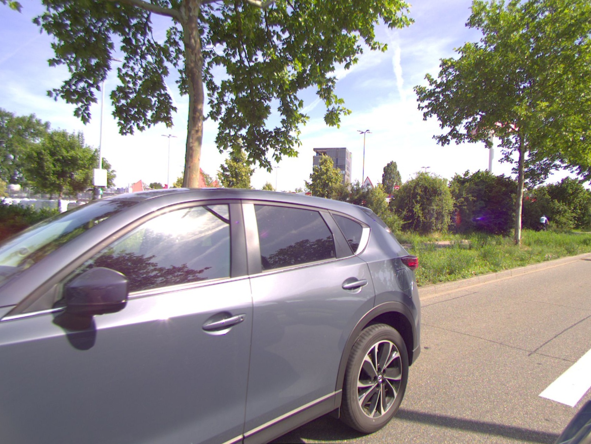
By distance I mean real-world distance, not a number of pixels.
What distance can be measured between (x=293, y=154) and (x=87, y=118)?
4.39 meters

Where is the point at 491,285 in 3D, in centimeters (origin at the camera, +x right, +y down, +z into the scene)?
(447, 138, 825)

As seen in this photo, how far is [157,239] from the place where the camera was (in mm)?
1750

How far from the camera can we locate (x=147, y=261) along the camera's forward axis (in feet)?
10.1

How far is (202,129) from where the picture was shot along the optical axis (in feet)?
19.7

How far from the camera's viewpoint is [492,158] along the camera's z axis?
242ft

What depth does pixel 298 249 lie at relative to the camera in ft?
10.8

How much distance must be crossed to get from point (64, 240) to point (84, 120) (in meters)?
6.03

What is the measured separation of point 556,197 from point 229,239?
5384 centimetres

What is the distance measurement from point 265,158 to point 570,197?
49.9 m

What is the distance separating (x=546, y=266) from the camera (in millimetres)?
11593

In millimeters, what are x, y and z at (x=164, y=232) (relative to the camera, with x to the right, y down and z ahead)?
(-628, 49, 1779)

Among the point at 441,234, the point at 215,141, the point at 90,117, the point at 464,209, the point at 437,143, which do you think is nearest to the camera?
the point at 90,117

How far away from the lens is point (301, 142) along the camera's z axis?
798 centimetres

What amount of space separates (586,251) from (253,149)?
49.1 feet

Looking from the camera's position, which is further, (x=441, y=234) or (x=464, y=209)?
(x=464, y=209)

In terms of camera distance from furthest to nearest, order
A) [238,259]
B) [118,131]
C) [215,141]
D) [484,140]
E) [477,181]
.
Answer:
[477,181]
[484,140]
[215,141]
[118,131]
[238,259]

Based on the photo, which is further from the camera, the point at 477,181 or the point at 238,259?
the point at 477,181

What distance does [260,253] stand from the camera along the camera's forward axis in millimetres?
3697

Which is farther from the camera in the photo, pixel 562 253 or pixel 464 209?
pixel 464 209

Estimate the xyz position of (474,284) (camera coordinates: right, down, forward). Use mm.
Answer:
(4101, 1383, 8327)

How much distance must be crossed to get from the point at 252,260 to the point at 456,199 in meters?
25.1

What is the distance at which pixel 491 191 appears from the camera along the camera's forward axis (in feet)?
94.0
